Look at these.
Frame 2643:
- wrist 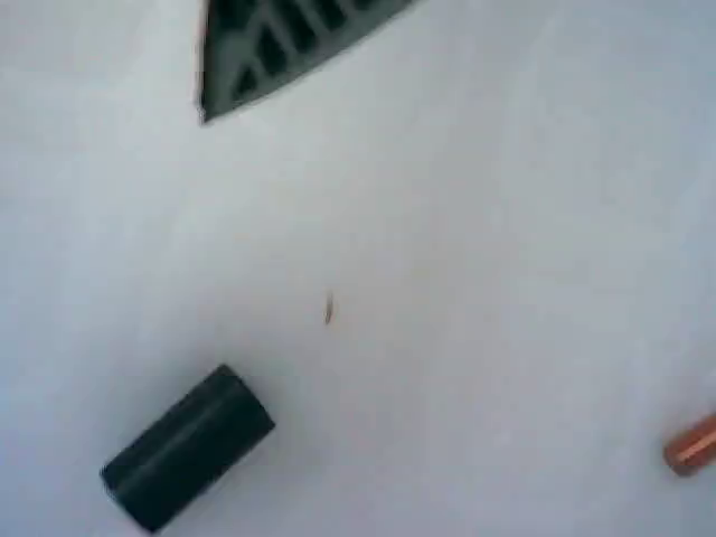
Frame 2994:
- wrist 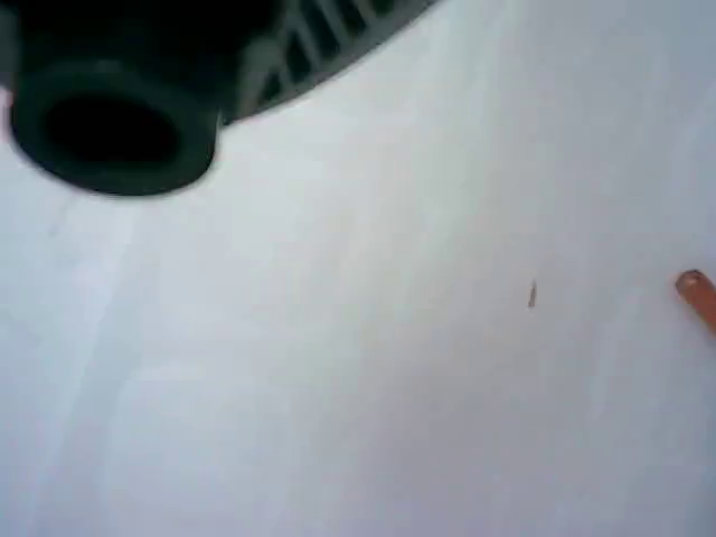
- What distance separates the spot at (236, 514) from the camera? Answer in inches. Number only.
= 11.8
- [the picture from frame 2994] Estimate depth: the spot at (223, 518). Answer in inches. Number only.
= 11.7
